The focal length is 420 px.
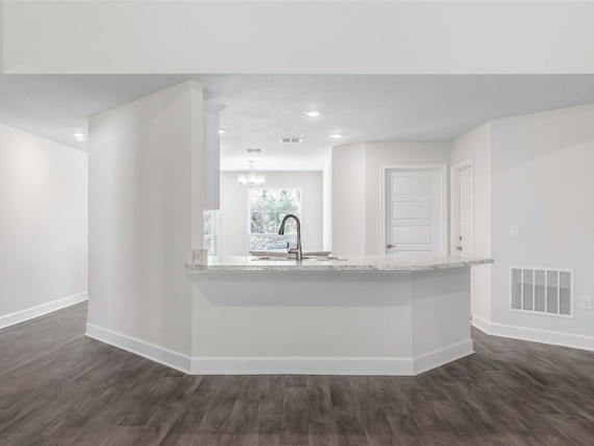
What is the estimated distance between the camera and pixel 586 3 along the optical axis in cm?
318

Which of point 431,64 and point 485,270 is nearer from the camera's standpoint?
point 431,64

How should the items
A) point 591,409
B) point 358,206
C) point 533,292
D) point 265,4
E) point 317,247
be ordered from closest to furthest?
point 591,409 → point 265,4 → point 533,292 → point 358,206 → point 317,247

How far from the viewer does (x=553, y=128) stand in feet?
14.2

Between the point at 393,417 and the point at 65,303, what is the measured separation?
5273 millimetres

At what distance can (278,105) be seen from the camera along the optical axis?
416cm

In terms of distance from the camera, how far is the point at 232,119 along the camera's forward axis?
478 centimetres

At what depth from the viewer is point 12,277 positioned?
5.08 meters

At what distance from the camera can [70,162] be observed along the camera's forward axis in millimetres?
6261

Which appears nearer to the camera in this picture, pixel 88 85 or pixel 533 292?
pixel 88 85

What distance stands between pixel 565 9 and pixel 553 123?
142 centimetres

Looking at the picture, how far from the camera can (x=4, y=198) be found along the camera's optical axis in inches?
195

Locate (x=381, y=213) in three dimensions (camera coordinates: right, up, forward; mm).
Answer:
(1236, 145, 6100)

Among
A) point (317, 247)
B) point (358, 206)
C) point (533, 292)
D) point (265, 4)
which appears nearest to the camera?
point (265, 4)

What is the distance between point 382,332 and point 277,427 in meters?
1.24

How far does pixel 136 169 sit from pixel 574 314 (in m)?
4.59

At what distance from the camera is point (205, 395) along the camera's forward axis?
2.99 m

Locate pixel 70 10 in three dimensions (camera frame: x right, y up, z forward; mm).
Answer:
(-1757, 1644, 3248)

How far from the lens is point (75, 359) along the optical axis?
3818mm

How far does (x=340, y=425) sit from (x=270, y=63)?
263 cm

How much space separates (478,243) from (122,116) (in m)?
4.22

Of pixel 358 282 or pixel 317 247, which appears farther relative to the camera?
pixel 317 247

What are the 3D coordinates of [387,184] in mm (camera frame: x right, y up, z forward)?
(1340, 564, 6154)
